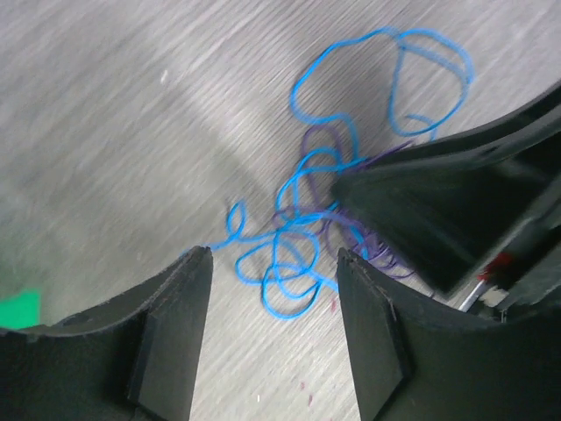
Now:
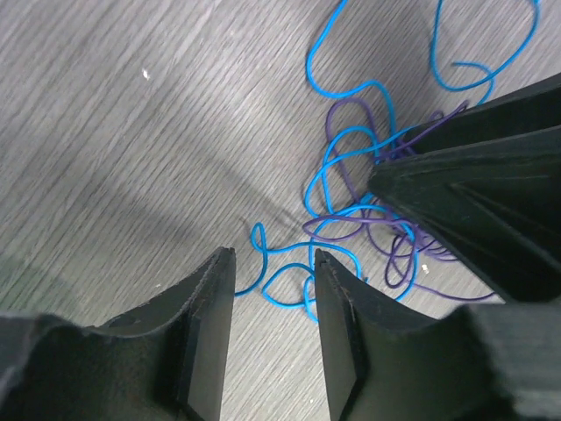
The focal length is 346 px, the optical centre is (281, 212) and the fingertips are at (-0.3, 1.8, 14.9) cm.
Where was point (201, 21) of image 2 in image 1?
[214, 46]
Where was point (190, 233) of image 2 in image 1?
[175, 215]
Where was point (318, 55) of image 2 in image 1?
[301, 90]
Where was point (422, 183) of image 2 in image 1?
[375, 190]
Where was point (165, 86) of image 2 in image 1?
[176, 91]
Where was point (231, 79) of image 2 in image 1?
[230, 95]
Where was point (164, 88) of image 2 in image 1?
[175, 92]
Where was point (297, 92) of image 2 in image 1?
[281, 115]
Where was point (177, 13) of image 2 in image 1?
[197, 37]
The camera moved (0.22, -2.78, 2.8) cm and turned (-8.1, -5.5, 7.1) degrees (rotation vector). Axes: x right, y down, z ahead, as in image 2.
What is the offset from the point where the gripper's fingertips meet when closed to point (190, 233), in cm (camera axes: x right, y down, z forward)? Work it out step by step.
In image 1: (175, 215)
Lens distortion: small
Without the rotation = (175, 215) rotated by (8.1, 5.5, -7.1) degrees = (208, 177)
Shift in y = 177 - 233 = -56 px
Pixels from centre = 177 - 212 = -35 px
Depth = (focal length × move down - pixels from centre × move ahead) / shift = (346 × (-2.78) - (-35) × 2.8) / (-56) = (-961.88 - (-98)) / (-56) = -863.88 / (-56) = 15.4 cm
Right of the camera = (x - centre x) × depth / focal length = (190 - 281) × 15.4 / 346 = -4.1 cm
Down from the camera = (y - centre y) × depth / focal length = (233 - 212) × 15.4 / 346 = 0.9 cm
From the fingertips = (right, down, depth) - fingertips = (-4.1, 0.9, 15.4) - (-0.3, 1.8, 14.9) = (-3.8, -0.9, 0.5) cm
Between the fingers? maybe
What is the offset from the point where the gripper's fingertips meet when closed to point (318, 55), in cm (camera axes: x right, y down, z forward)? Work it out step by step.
In image 1: (301, 90)
Lens distortion: small
Without the rotation = (301, 90) rotated by (8.1, 5.5, -7.1) degrees = (317, 27)
Shift in y = 27 - 55 = -28 px
Pixels from centre = 27 - 212 = -185 px
Depth = (focal length × move down - pixels from centre × move ahead) / shift = (346 × (-2.78) - (-185) × 2.8) / (-28) = (-961.88 - (-518)) / (-28) = -443.88 / (-28) = 15.9 cm
Right of the camera = (x - centre x) × depth / focal length = (318 - 281) × 15.9 / 346 = 1.7 cm
Down from the camera = (y - centre y) × depth / focal length = (55 - 212) × 15.9 / 346 = -7.2 cm
From the fingertips = (right, down, depth) - fingertips = (1.7, -7.2, 15.9) - (-0.3, 1.8, 14.9) = (2.0, -9.0, 1.0) cm
Between the fingers? no
